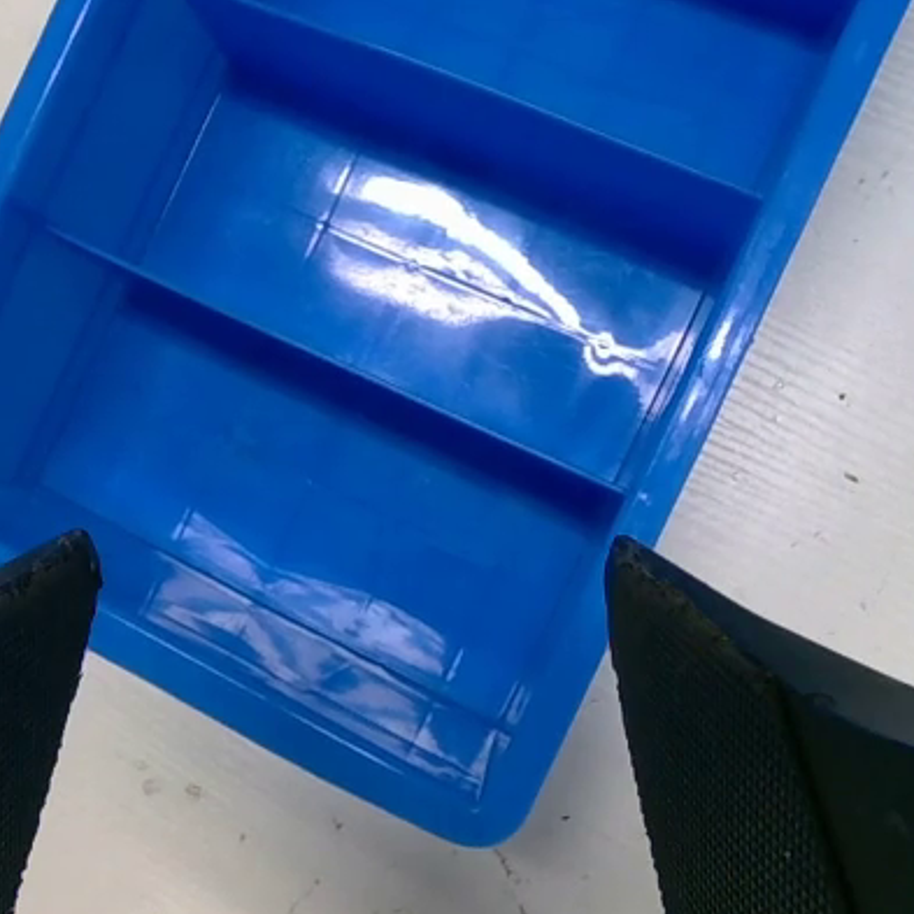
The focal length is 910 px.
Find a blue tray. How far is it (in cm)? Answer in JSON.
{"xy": [389, 208], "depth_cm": 30.4}
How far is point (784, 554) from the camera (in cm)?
27.9
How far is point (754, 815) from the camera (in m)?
0.09
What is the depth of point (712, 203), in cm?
24.2
